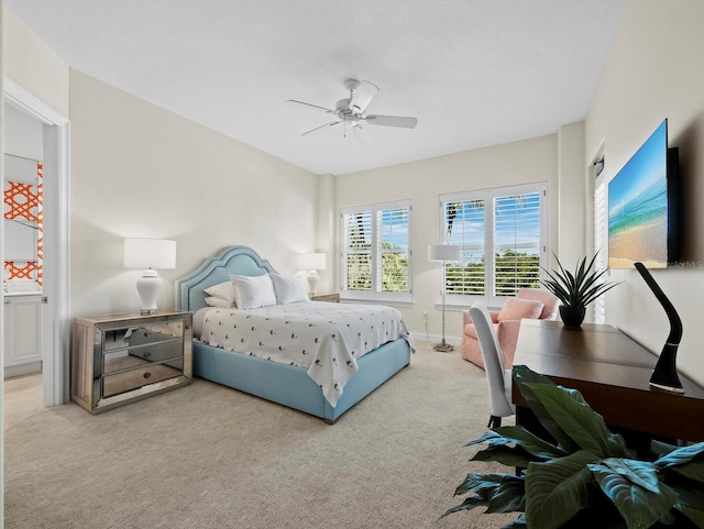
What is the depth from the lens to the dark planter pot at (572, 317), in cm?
235.2
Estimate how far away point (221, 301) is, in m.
3.709
